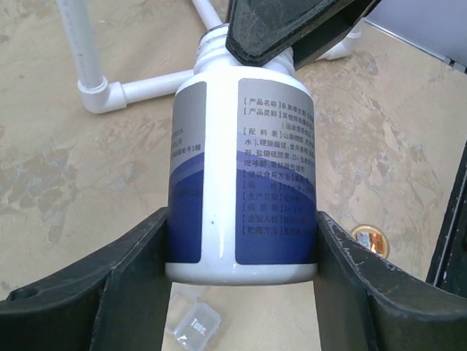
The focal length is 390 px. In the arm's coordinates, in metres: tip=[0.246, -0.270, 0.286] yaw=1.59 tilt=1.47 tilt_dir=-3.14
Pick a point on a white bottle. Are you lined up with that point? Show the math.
White bottle: at (241, 224)
Going straight down, the gripper lands at: (244, 218)
Offset right in the picture ≈ -0.004 m
Offset up in the picture ≈ -0.019 m
Picture right, in the arm's axes = (cos(yaw), sin(yaw)) = (cos(1.59), sin(1.59)) = (-0.019, 1.000)
Picture up, in the arm's axes = (-sin(yaw), cos(yaw)) = (-1.000, -0.019)
Move = offset right × picture right + offset up × picture up = -0.004 × (-0.019, 1.000) + (-0.019) × (-1.000, -0.019) = (0.019, -0.004) m
Target = tip + move = (0.246, -0.270) + (0.019, -0.004) = (0.265, -0.274) m
Distance to move = √(0.019² + (-0.004)²) = 0.019 m
Lined up (within 0.02 m)? 0.019 < 0.02, so yes
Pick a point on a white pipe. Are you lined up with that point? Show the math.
White pipe: at (78, 26)
Going straight down, the gripper lands at: (244, 218)
Offset right in the picture ≈ -0.157 m
Offset up in the picture ≈ 0.254 m
Picture right, in the arm's axes = (cos(yaw), sin(yaw)) = (cos(1.59), sin(1.59)) = (-0.019, 1.000)
Picture up, in the arm's axes = (-sin(yaw), cos(yaw)) = (-1.000, -0.019)
Move = offset right × picture right + offset up × picture up = -0.157 × (-0.019, 1.000) + 0.254 × (-1.000, -0.019) = (-0.251, -0.162) m
Target = tip + move = (0.246, -0.270) + (-0.251, -0.162) = (-0.005, -0.432) m
Distance to move = √((-0.251)² + (-0.162)²) = 0.299 m
Lined up (within 0.02 m)? 0.299 ≥ 0.02, so no
